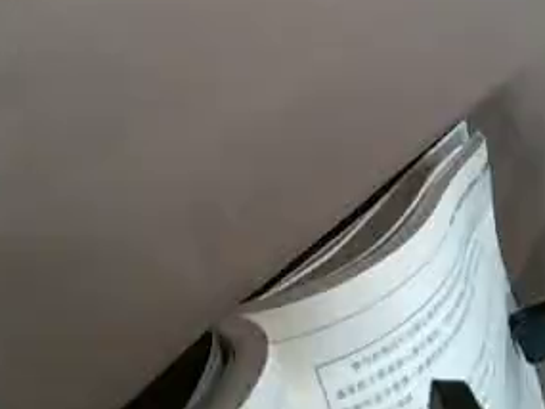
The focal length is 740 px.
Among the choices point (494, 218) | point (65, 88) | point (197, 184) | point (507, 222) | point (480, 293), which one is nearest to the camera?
point (65, 88)

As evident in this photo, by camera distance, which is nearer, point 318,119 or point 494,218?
point 318,119

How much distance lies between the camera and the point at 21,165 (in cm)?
18.2

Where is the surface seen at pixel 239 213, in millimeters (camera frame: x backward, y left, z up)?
(-237, 10, -2)

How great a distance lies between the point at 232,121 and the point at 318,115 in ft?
0.144

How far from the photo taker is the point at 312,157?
0.868 feet

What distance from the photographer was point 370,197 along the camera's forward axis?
0.949ft

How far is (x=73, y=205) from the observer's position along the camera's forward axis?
193mm

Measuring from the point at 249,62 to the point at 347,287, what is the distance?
79 mm

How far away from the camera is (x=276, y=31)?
0.253 m

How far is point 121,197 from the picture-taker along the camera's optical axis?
0.204 metres

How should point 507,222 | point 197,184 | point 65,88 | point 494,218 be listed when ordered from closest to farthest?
point 65,88 → point 197,184 → point 494,218 → point 507,222

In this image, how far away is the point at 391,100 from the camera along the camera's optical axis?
0.302 metres

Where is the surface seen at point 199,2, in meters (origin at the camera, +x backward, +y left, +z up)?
(-0.227, 0.023, 0.063)

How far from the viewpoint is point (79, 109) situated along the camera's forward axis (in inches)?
7.67

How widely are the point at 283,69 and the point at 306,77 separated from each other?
12 mm

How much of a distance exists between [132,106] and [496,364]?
0.593ft

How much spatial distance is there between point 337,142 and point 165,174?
0.082 meters

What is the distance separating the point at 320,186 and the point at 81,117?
3.93 inches

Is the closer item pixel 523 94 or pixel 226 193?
pixel 226 193

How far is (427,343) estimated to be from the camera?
0.831 ft

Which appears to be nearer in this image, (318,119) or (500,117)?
(318,119)

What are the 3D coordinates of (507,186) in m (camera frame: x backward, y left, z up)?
(-0.375, -0.118, 0.010)
